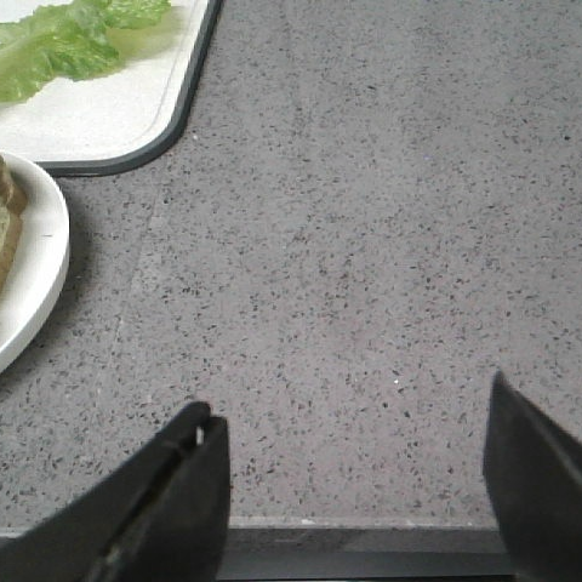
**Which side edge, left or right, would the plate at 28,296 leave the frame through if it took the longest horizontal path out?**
right

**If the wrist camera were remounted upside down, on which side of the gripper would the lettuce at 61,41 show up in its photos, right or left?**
right

